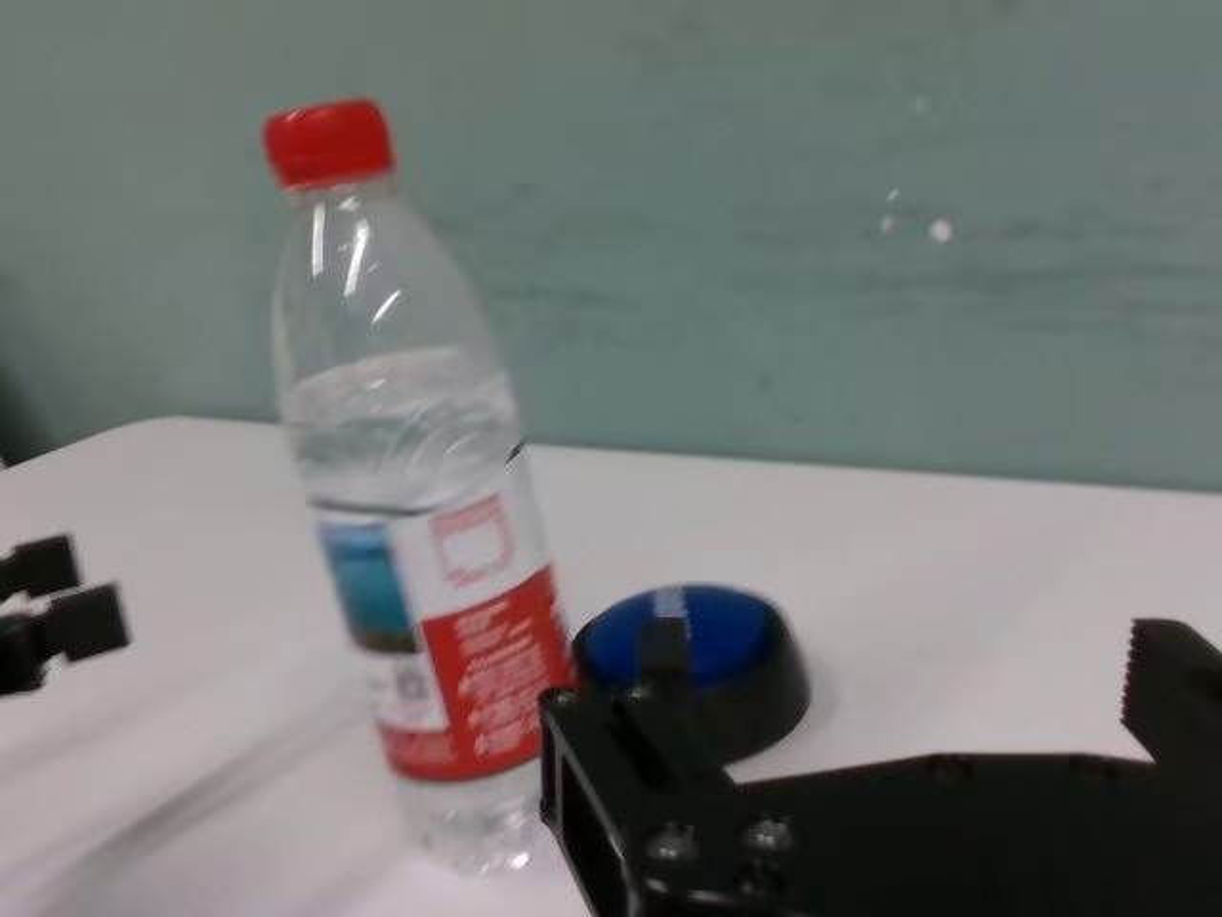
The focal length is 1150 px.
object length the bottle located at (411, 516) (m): 0.224
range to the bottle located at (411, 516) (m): 0.311
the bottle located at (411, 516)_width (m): 0.060
